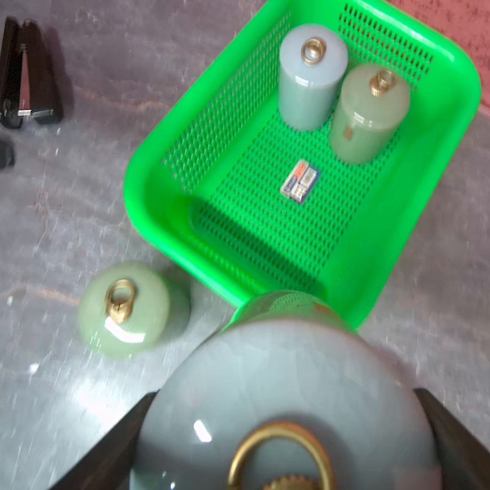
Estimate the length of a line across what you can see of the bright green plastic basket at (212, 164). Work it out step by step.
Real span ≈ 26.5 cm
Opposite edges: (189, 89), (421, 212)
Apparent span = √((421 − 189)² + (212 − 89)²) = 263 px
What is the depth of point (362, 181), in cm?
39.2
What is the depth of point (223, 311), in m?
0.343
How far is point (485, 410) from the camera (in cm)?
33.6
